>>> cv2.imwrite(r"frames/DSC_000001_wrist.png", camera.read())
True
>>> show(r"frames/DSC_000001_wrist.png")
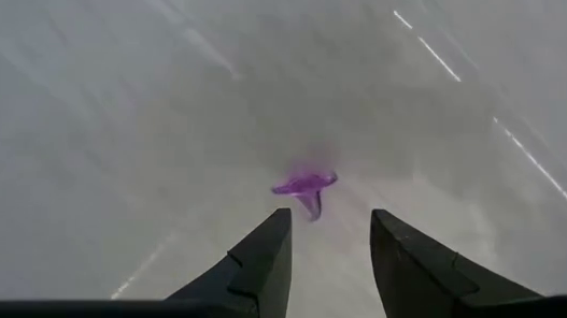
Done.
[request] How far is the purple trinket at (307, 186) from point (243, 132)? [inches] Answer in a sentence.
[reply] The real-world distance between the purple trinket at (307, 186) and point (243, 132) is approximately 1.2 inches.
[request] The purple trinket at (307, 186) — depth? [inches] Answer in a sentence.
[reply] In camera coordinates, the purple trinket at (307, 186) has a depth of 5.3 inches.
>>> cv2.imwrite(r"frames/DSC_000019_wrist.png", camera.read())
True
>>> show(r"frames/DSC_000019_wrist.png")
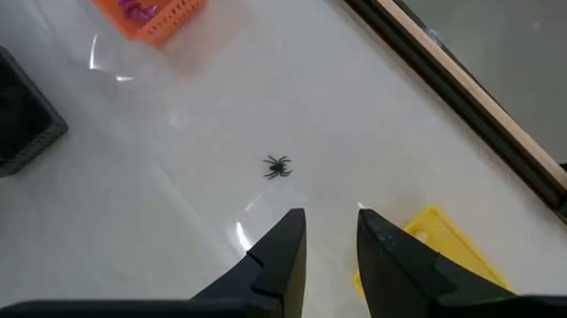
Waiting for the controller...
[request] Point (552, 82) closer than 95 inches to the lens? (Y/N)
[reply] Y
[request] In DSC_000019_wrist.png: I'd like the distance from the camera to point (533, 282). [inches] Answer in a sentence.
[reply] The camera sees point (533, 282) at a depth of 14.6 inches.
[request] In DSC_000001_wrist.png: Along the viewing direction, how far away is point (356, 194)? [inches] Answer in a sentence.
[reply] The scene depth at point (356, 194) is 5.2 inches.
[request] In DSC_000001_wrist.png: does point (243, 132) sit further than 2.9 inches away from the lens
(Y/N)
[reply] Y
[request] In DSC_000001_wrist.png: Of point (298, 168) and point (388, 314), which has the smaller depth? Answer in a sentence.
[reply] The nearer to the camera, of point (298, 168) and point (388, 314), is point (388, 314).
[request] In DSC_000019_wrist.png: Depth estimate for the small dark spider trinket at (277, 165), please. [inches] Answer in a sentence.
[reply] The picture puts the small dark spider trinket at (277, 165) at a depth of 16.1 inches.
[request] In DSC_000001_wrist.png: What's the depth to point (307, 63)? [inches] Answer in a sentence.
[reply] Point (307, 63) sits 4.8 inches from the camera.
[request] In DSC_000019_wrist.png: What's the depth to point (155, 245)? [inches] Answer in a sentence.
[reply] Looking through the camera, point (155, 245) is about 16.2 inches away.
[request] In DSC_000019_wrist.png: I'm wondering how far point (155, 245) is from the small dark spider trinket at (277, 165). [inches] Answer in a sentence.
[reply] Between the small dark spider trinket at (277, 165) and point (155, 245), the distance is 6.6 inches.
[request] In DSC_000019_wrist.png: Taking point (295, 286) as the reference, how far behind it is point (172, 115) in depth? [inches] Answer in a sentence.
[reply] The depth of point (172, 115) exceeds that of point (295, 286) by 14.0 inches.
